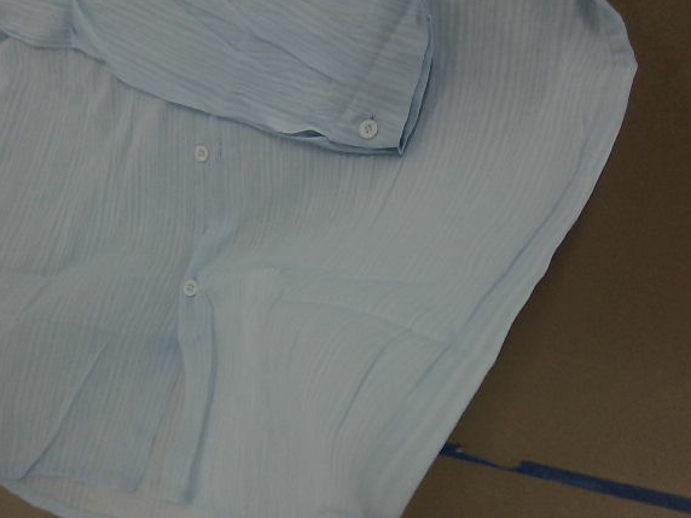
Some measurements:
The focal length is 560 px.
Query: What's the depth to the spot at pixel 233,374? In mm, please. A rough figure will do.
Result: 404 mm
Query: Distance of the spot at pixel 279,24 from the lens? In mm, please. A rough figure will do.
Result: 383 mm
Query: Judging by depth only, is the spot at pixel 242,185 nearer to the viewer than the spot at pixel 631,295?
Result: nope
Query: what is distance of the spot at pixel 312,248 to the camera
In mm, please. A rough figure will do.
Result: 394 mm
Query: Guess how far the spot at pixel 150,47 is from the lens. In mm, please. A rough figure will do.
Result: 434 mm
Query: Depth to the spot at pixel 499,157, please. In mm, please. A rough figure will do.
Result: 338 mm
